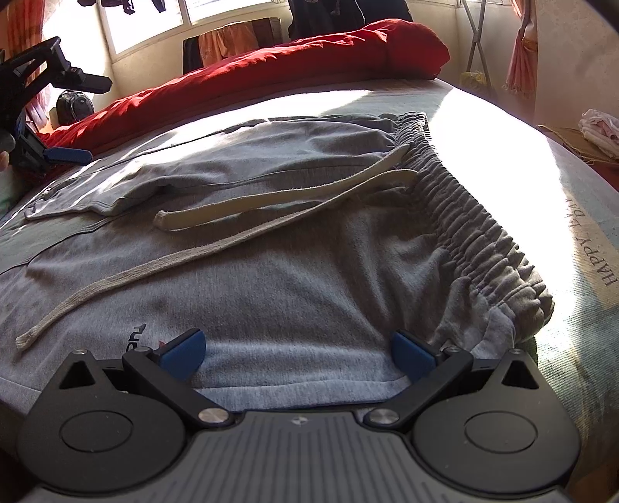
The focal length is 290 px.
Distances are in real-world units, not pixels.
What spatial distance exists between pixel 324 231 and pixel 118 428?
166 mm

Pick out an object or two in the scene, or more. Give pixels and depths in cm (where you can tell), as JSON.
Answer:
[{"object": "bed", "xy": [573, 217]}, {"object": "cream drawstring", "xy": [279, 201], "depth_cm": 21.5}, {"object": "red duvet", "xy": [310, 62], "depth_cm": 65.2}, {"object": "grey sweat shorts", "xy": [310, 279], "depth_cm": 17.0}]

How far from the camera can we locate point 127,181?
381mm

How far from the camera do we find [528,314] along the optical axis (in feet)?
0.356

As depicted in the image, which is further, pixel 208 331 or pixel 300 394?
pixel 208 331

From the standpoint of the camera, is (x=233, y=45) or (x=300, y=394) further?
(x=233, y=45)

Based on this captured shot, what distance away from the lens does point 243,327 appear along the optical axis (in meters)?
0.156

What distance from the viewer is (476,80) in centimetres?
153.9

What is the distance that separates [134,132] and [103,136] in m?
0.141

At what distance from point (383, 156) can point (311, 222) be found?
0.096 metres

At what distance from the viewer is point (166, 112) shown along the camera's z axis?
0.708 meters

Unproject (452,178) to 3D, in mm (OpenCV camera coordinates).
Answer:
(103, -59, 169)

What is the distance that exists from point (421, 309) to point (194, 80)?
2.856ft

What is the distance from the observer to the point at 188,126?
2.006ft

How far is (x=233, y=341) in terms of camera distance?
15.0 cm

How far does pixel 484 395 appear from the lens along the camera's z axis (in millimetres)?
58

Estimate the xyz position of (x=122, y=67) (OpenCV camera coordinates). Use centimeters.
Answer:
(-162.7, -181.9, 177.7)

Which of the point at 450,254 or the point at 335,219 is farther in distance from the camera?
the point at 335,219
